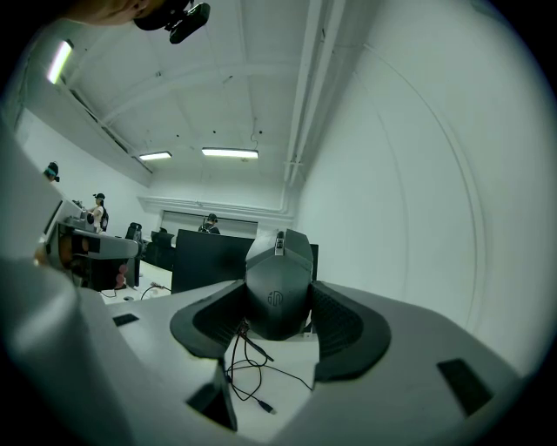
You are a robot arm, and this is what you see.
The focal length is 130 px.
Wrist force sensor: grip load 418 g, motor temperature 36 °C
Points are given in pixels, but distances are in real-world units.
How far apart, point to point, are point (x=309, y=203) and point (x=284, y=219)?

1.34 m

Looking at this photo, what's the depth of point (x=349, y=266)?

0.87 m

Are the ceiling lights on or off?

The ceiling lights are on.

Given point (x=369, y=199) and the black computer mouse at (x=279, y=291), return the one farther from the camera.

point (x=369, y=199)

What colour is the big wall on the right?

White

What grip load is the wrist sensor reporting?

The grip load is 418 g.

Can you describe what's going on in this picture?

A gripper is holding a grey computer mouse between its two dark jaws, above a white surface with some cables on it. Behind it are a dark monitor and a few people in a white room. Long lights shine from the high ceiling.

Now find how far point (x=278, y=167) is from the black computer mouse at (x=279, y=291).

3.64 m

